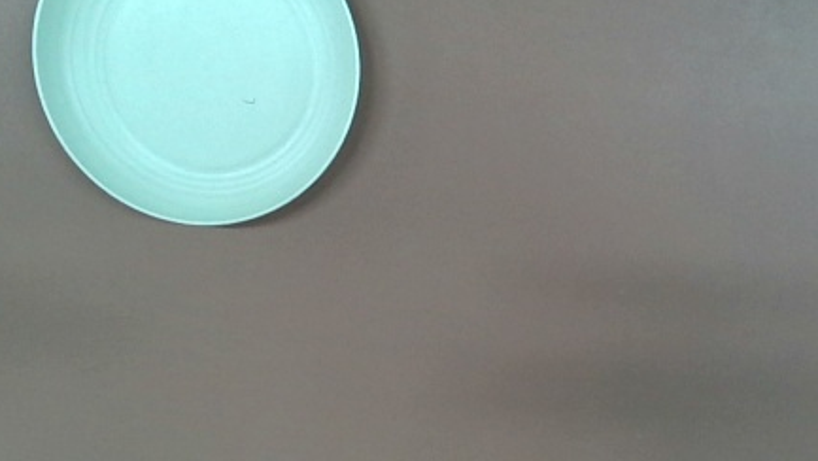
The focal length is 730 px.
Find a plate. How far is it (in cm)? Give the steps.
Pixel: (197, 46)
Edges: (33, 58), (357, 58)
Apparent span = 357 − 33 = 324 px
Real span ≈ 22.6 cm
Distance from the camera = focal length × real span ÷ apparent span = 730 × 22.6 ÷ 324 = 50.9 cm
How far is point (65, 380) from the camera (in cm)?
58.2
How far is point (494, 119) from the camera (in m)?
0.546
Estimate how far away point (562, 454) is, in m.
0.603
